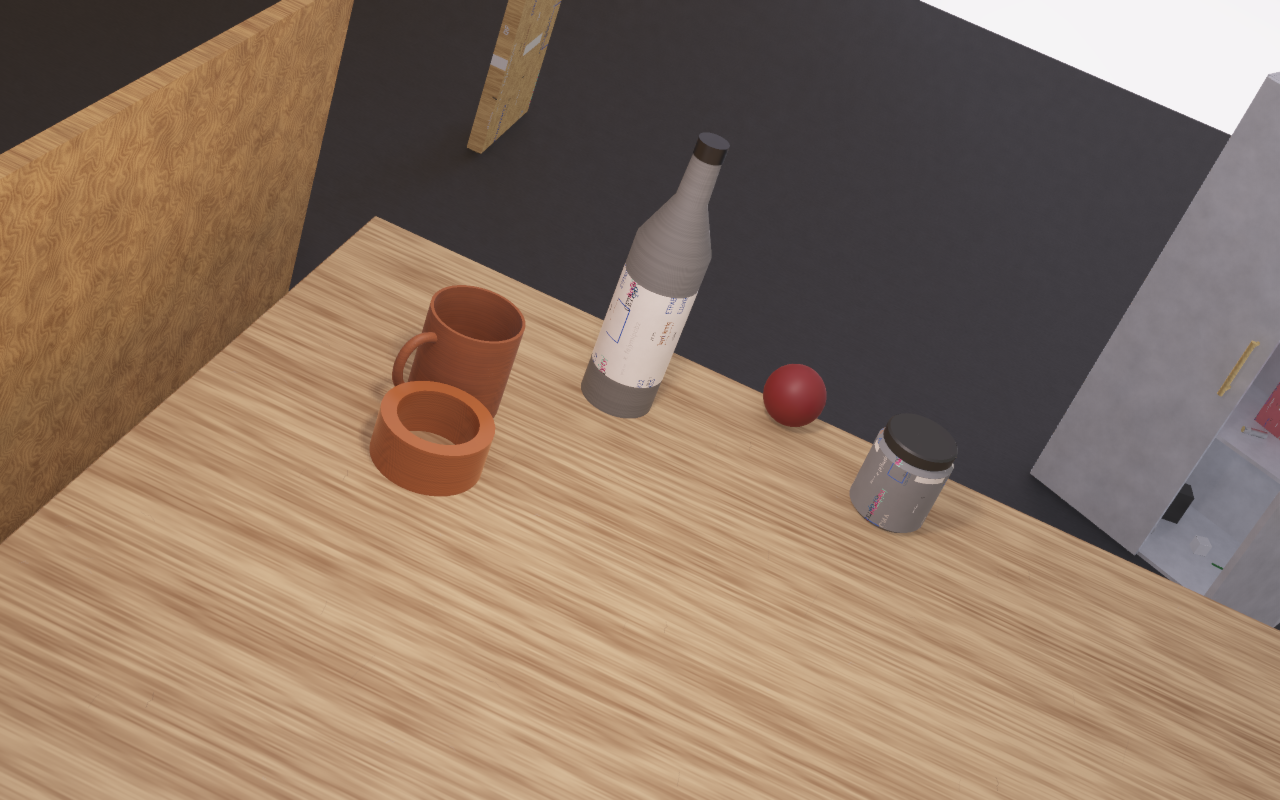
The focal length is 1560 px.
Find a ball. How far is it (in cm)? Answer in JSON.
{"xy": [794, 395], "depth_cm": 160.7}
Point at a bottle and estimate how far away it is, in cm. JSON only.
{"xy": [655, 292], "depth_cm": 148.1}
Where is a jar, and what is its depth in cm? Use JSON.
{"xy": [903, 473], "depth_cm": 151.1}
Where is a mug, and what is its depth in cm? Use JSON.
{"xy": [463, 353], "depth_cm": 142.3}
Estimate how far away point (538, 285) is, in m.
3.272
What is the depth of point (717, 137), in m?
1.438
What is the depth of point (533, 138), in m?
3.799
